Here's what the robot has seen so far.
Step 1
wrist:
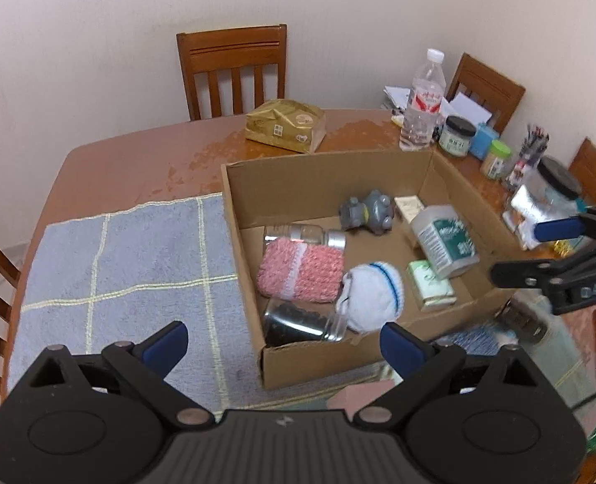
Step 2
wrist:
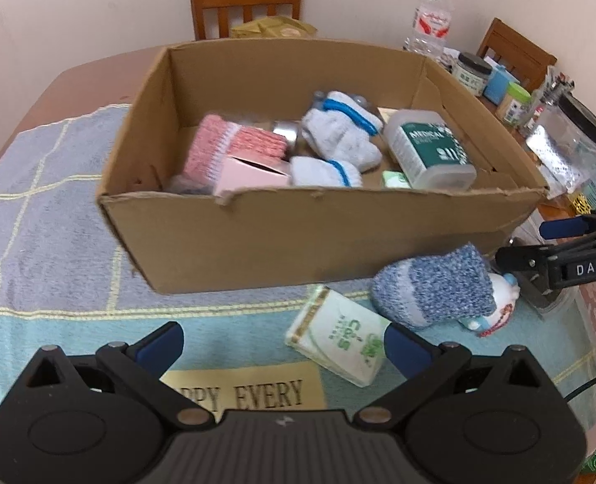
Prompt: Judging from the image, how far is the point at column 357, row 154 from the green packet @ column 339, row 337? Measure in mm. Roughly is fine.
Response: 171 millimetres

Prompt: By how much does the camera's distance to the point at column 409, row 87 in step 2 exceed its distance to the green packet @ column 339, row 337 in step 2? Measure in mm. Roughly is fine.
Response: 133 millimetres

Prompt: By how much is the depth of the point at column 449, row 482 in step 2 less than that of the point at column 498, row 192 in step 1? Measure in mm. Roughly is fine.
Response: 503 millimetres

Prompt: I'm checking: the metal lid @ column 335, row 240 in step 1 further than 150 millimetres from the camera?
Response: yes

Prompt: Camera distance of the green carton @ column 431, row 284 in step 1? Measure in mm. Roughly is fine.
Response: 339 millimetres

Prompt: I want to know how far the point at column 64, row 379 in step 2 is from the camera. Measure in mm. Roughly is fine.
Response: 62 millimetres

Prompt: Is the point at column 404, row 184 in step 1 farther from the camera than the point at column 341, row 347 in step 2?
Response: yes

